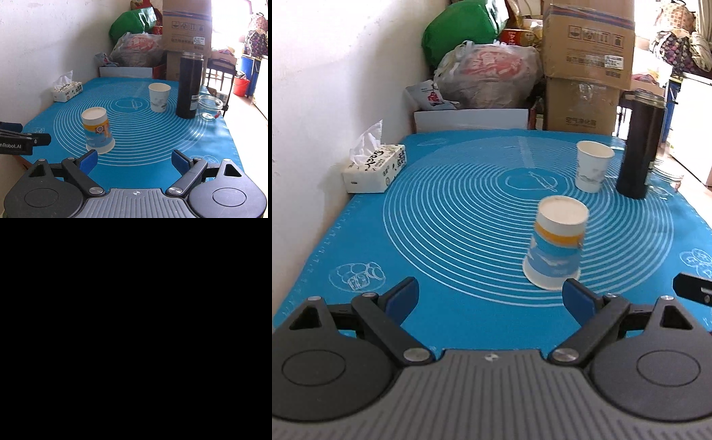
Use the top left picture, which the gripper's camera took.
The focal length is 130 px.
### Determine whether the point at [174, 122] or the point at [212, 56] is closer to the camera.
The point at [174, 122]

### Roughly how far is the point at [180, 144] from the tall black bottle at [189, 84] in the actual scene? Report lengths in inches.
6.5 inches

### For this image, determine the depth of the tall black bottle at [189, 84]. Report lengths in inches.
13.4 inches

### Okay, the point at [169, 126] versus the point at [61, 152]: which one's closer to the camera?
The point at [61, 152]

